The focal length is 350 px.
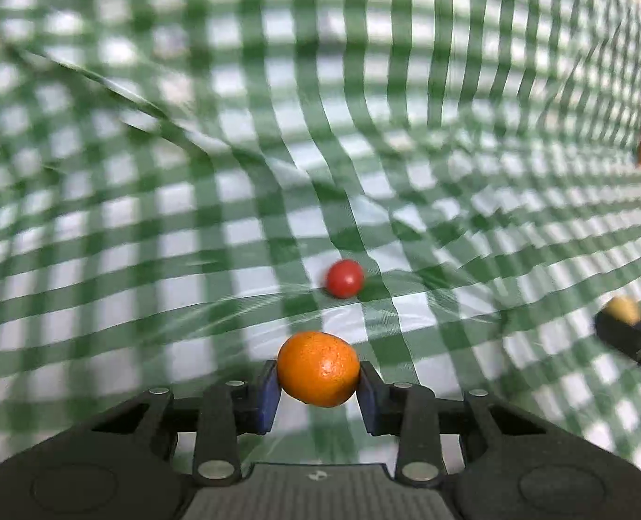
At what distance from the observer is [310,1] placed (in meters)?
0.31

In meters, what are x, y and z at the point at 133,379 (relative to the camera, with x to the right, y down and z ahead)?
(-0.137, 0.085, 0.216)

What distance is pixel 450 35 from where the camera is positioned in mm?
369

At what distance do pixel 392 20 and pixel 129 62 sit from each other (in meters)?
0.31

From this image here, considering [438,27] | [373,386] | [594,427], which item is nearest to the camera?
[373,386]

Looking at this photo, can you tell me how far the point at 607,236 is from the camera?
38.3cm

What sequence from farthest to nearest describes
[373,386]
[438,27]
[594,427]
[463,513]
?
[438,27], [594,427], [373,386], [463,513]

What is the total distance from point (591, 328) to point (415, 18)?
1.368 feet

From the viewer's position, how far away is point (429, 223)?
336 mm

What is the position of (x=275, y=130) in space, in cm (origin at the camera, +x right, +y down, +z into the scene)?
(-4.9, -14.5, 36.8)

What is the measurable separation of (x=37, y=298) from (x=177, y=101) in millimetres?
246

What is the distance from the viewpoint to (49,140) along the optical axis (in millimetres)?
290

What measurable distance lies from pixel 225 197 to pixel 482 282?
258 millimetres

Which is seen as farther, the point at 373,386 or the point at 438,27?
the point at 438,27

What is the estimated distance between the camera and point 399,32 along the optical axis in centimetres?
35.9

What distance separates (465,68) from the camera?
0.40 m

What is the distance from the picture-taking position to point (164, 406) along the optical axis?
8.1 cm

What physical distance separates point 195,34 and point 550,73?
537 mm

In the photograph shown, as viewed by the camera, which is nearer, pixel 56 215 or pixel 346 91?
pixel 56 215

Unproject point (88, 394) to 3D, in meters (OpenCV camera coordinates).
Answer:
(-0.173, 0.096, 0.201)

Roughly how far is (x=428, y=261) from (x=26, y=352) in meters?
0.37

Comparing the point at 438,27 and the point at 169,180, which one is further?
the point at 438,27

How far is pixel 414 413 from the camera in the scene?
0.08m
